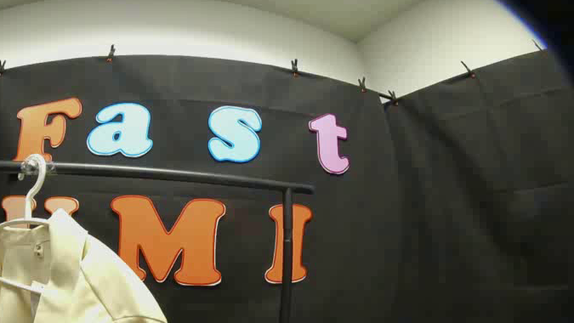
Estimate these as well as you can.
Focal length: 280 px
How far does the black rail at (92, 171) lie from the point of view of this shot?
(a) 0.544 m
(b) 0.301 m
(b) 0.301 m

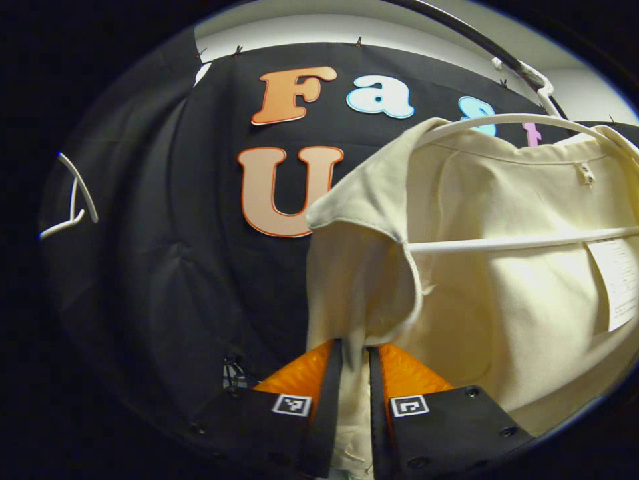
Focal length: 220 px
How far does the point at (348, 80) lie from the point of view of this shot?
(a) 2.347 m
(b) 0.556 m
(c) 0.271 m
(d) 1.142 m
(b) 0.556 m

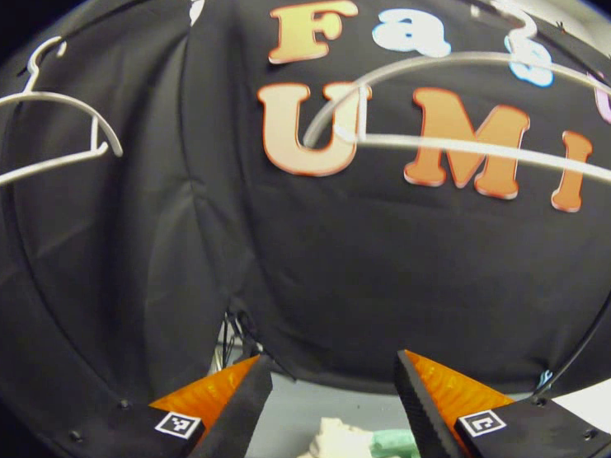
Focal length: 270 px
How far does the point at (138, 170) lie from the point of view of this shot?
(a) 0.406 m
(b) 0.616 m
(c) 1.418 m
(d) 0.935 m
(b) 0.616 m

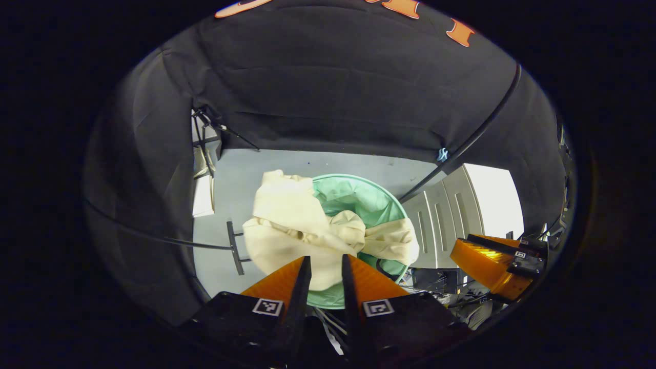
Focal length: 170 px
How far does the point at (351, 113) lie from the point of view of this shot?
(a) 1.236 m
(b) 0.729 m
(b) 0.729 m

